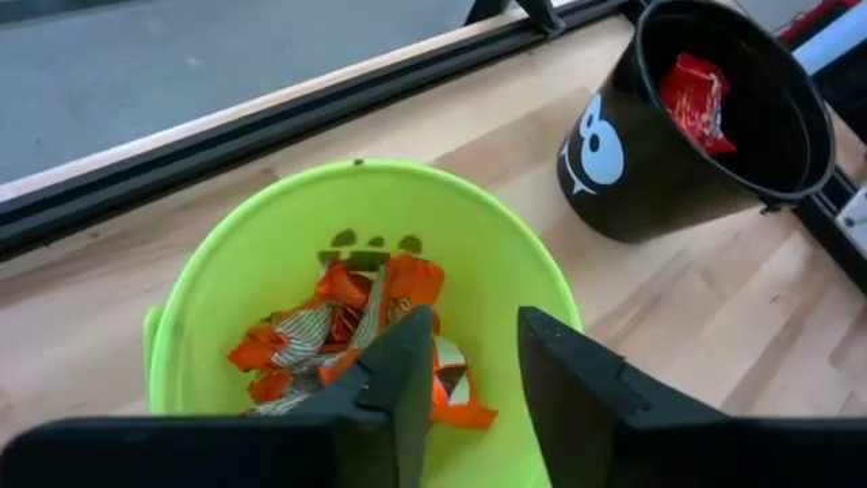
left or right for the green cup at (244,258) left
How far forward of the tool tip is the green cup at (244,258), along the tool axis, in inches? 2.2 inches
